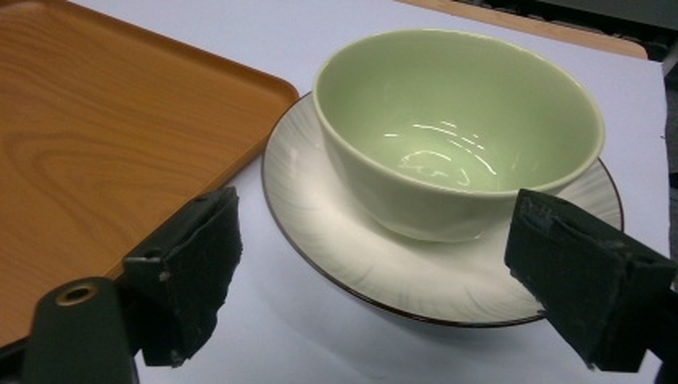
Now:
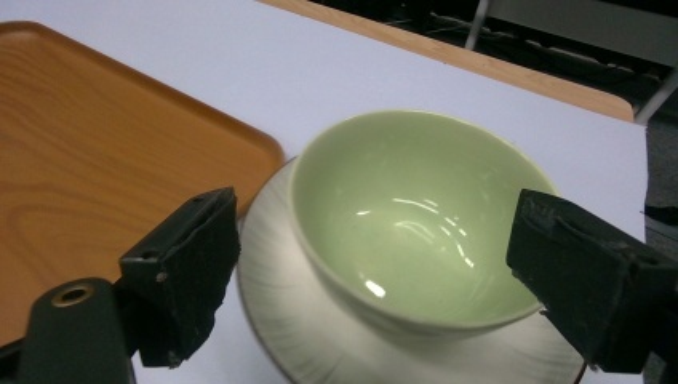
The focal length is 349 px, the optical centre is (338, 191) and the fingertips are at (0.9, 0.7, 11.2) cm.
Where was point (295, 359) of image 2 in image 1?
[330, 264]
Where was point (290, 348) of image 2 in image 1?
[324, 256]
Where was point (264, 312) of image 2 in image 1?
[297, 228]
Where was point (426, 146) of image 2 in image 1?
[444, 65]
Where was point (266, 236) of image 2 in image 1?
[289, 163]
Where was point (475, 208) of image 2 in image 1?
[495, 126]
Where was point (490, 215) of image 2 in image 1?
[512, 127]
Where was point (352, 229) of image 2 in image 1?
[373, 153]
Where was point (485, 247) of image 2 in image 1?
[508, 159]
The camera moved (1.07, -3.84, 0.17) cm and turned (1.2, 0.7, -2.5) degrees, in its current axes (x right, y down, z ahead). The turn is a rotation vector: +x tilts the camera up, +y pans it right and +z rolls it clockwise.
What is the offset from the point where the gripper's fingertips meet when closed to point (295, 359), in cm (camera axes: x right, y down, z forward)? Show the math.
In image 1: (330, 264)
Lens distortion: small
With the camera's turn undone = (330, 264) rotated by (-1.2, -0.7, 2.5) degrees = (322, 271)
Parallax in y = 271 - 359 = -88 px
Pixels from centre = 271 - 191 = 80 px
Depth = (focal length * move down - pixels from centre * move ahead) / parallax = (349 * (-3.84) - 80 * 0.17) / (-88) = (-1340.16 - 13.6) / (-88) = -1353.76 / (-88) = 15.4 cm
Right of the camera = (x - centre x) * depth / focal length = (295 - 338) * 15.4 / 349 = -1.9 cm
Down from the camera = (y - centre y) * depth / focal length = (359 - 191) * 15.4 / 349 = 7.4 cm
Offset = (right, down, depth) - fingertips = (-1.9, 7.4, 15.4) - (0.9, 0.7, 11.2) = (-2.8, 6.7, 4.2) cm
If I closed now, would that point be between the fingertips? no
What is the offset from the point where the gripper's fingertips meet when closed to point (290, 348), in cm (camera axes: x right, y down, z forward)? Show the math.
In image 1: (324, 256)
Lens distortion: small
With the camera's turn undone = (324, 256) rotated by (-1.2, -0.7, 2.5) degrees = (317, 263)
Parallax in y = 263 - 348 = -85 px
Pixels from centre = 263 - 191 = 72 px
Depth = (focal length * move down - pixels from centre * move ahead) / parallax = (349 * (-3.84) - 72 * 0.17) / (-85) = (-1340.16 - 12.24) / (-85) = -1352.4 / (-85) = 15.9 cm
Right of the camera = (x - centre x) * depth / focal length = (290 - 338) * 15.9 / 349 = -2.2 cm
Down from the camera = (y - centre y) * depth / focal length = (348 - 191) * 15.9 / 349 = 7.2 cm
Offset = (right, down, depth) - fingertips = (-2.2, 7.2, 15.9) - (0.9, 0.7, 11.2) = (-3.1, 6.5, 4.7) cm
If I closed now, would that point be between the fingertips? no
